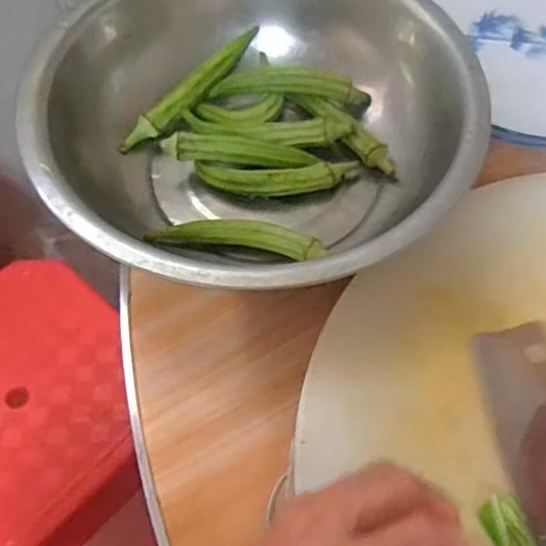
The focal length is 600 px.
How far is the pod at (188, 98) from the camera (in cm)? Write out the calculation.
Opposite edges: (120, 151), (258, 32)
Actual size: about 13.9 cm
Size in pixels = sqrt((258 - 120)^2 + (151 - 32)^2) = 182 px
Distance = focal length * actual size / size in pixels = 600 * 13.9 / 182 = 45.8 cm
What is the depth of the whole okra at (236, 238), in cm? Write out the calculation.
Opposite edges: (155, 232), (324, 252)
Actual size: about 11.8 cm
Size in pixels = sqrt((324 - 155)^2 + (252 - 232)^2) = 170 px
Distance = focal length * actual size / size in pixels = 600 * 11.8 / 170 = 41.6 cm
